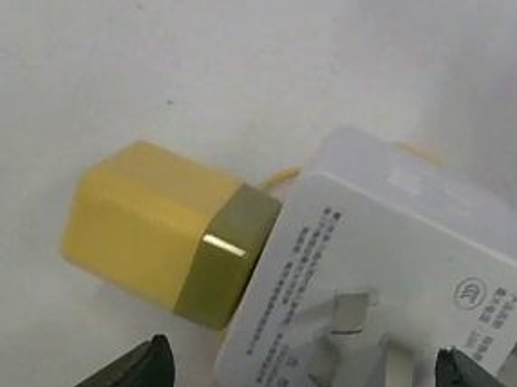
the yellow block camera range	16 centimeters
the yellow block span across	4 centimeters
